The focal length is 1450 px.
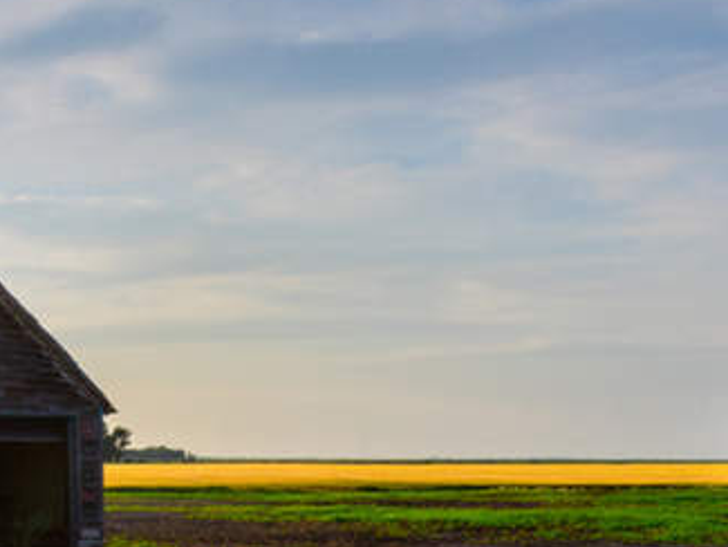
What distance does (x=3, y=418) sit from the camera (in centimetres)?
3105

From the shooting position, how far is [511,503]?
67.8m

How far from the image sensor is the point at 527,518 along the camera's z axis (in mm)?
53073

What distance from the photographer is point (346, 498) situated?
71541 mm

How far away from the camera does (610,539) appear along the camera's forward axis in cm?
4184

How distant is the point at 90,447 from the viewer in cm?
3199
